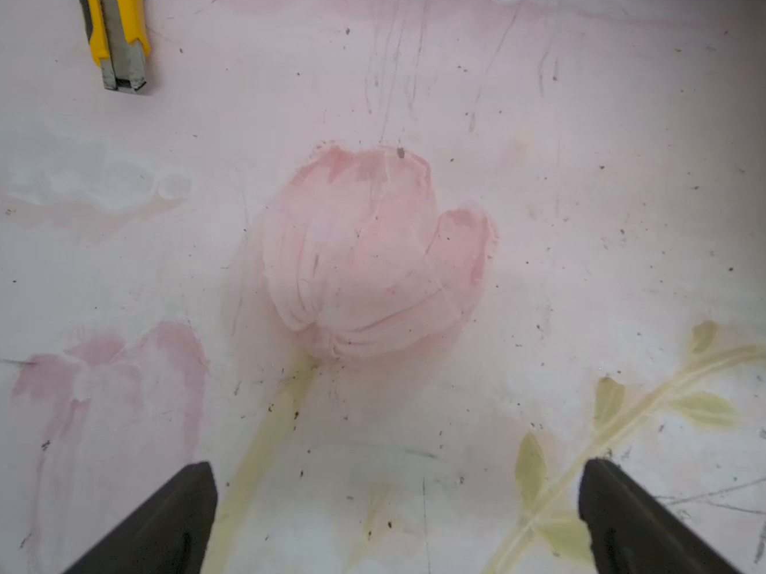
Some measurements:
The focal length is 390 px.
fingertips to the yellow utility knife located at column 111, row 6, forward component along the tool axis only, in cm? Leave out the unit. 19.8
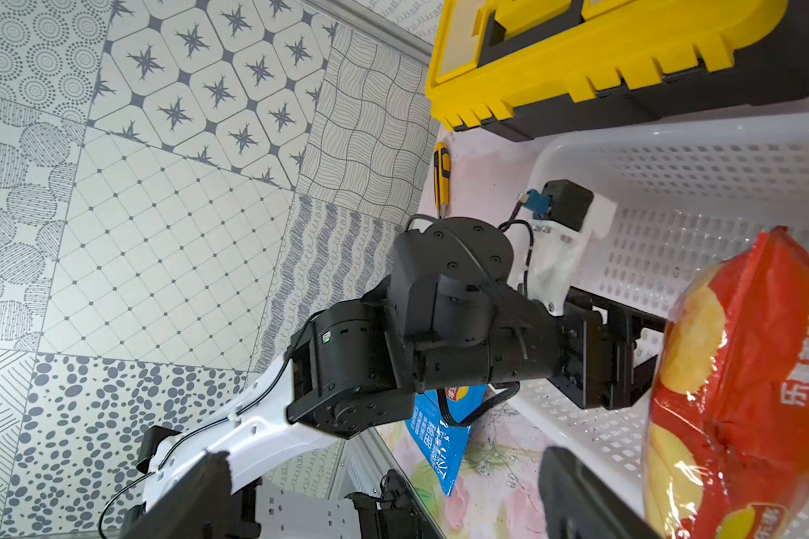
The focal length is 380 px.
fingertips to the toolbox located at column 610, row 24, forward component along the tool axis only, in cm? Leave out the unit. 26.7
